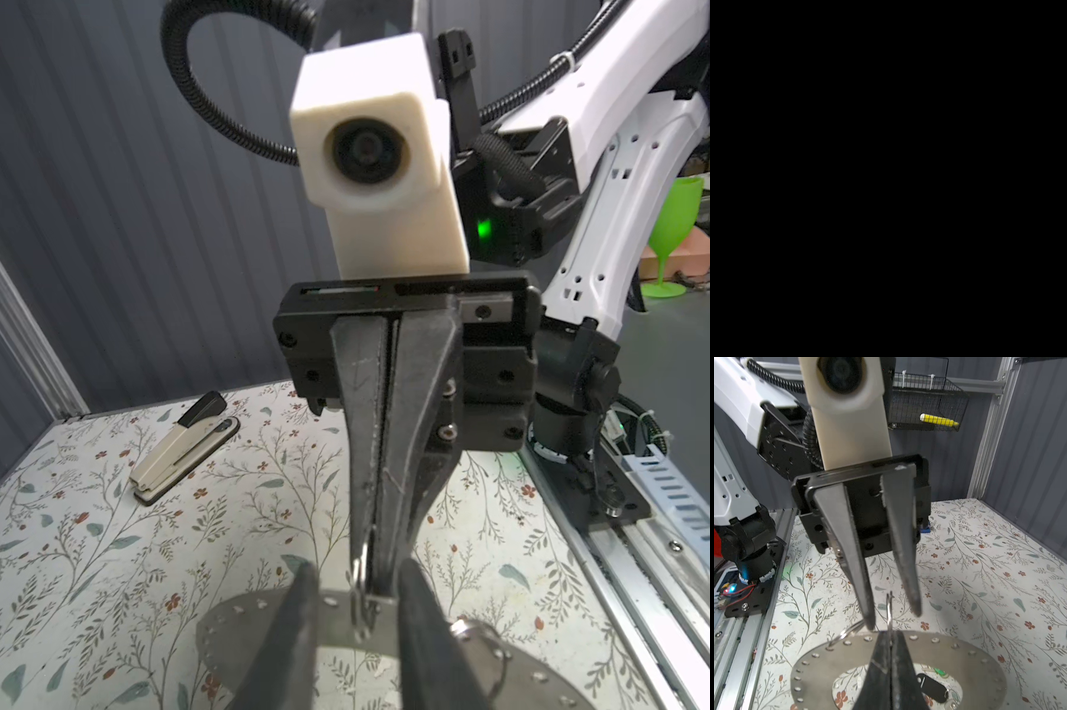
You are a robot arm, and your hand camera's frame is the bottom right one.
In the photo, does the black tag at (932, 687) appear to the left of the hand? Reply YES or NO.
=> NO
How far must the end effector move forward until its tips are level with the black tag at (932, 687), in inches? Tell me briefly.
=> The axial distance from the jaws to the black tag at (932, 687) is 3.9 in.
